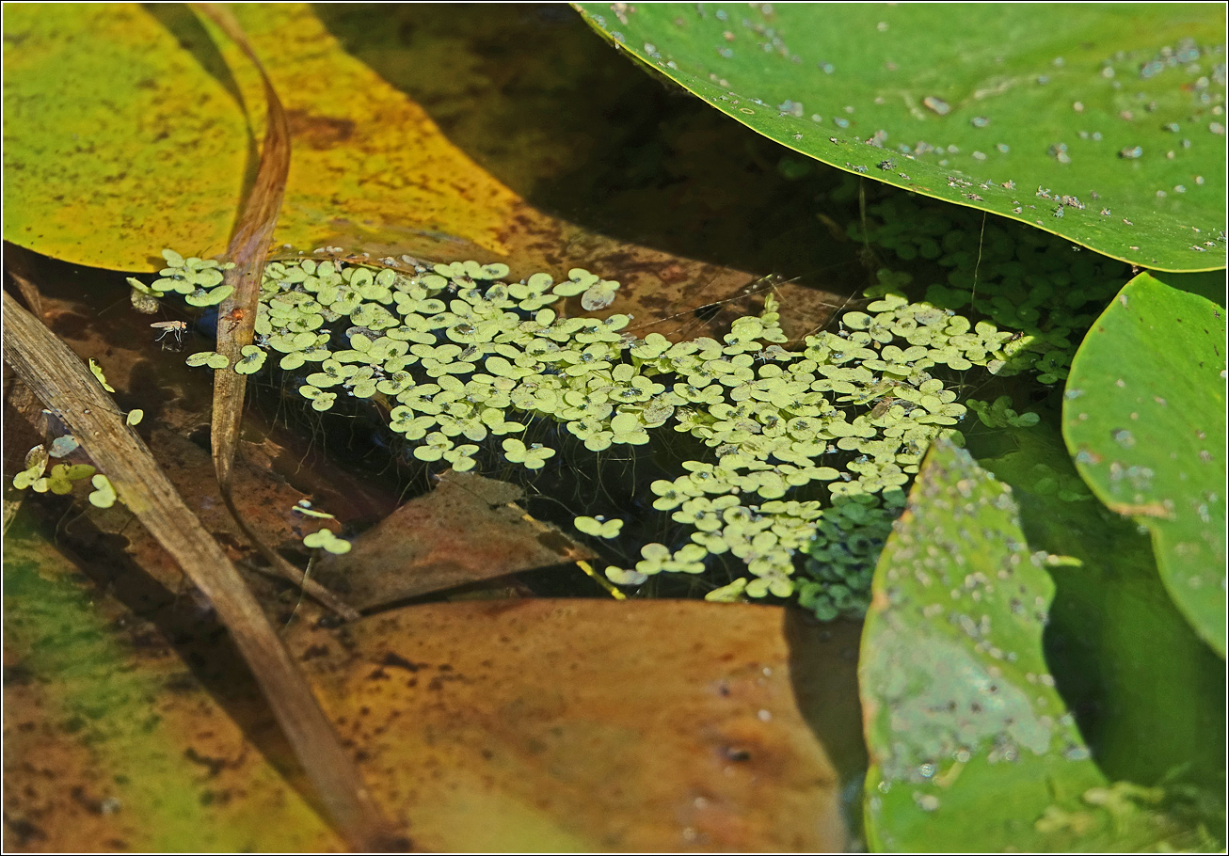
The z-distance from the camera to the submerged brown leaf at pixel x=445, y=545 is 159 mm.
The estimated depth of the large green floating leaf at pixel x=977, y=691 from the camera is 135 mm.
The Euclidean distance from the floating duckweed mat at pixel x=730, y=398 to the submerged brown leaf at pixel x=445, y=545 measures 43 mm.
